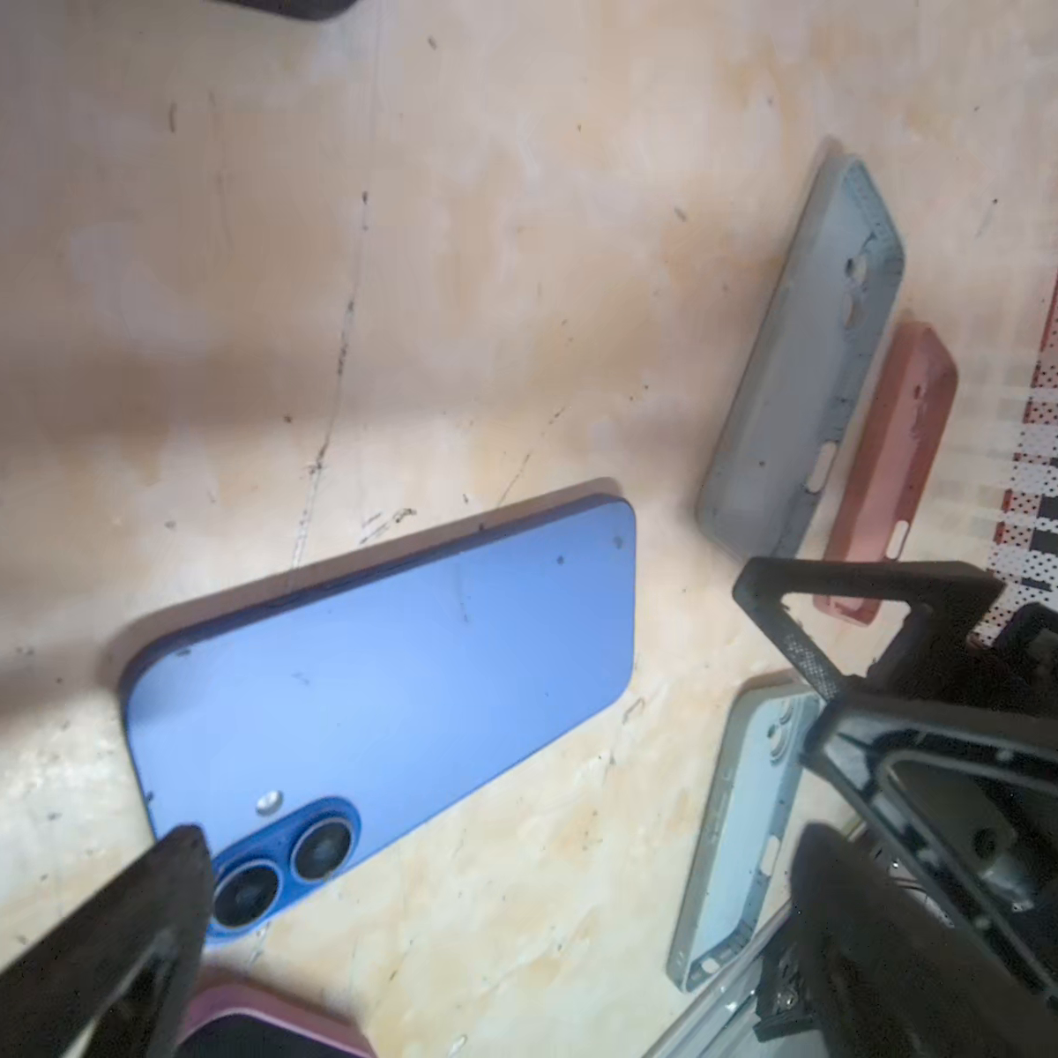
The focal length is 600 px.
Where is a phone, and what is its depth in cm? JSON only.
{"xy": [321, 714], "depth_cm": 13.9}
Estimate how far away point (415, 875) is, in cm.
17.7
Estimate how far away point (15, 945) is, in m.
0.114
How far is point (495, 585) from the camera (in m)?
0.163
